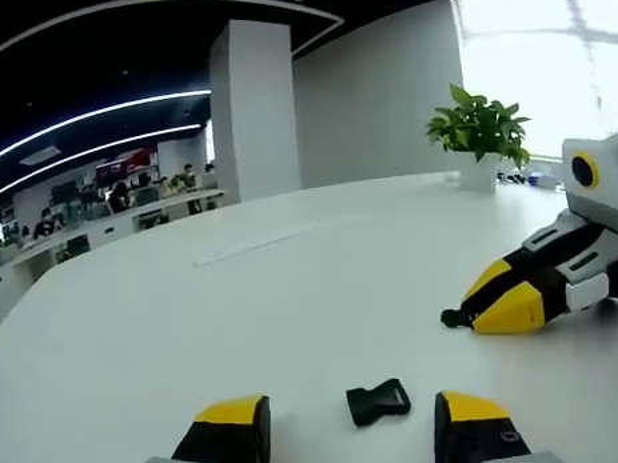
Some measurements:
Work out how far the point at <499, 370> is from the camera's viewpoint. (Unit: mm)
Depth: 123 mm.
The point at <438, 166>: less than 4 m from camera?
Yes
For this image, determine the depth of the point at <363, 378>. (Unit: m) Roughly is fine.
Looks like 0.15 m.
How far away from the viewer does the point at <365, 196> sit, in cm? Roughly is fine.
It's roughly 75 cm from the lens.
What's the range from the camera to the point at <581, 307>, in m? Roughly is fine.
I'd estimate 0.11 m.
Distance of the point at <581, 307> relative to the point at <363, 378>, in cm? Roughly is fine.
About 15 cm apart.
